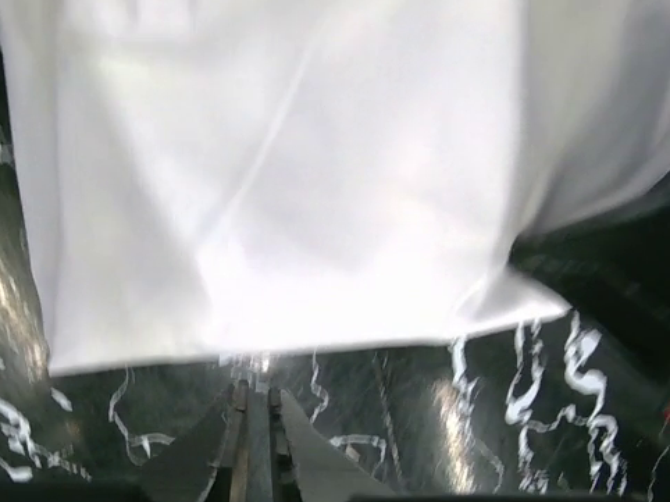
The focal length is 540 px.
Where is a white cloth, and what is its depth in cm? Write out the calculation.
Pixel: (274, 170)
Endpoints: (20, 181), (655, 181)
Size in pixels = 655 - 20 = 635 px
Actual size ≈ 22.4 cm
Distance from the camera = focal length × actual size / size in pixels = 540 × 22.4 / 635 = 19.0 cm
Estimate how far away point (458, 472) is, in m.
0.300
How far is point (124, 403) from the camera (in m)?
0.224
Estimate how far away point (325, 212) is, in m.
0.191
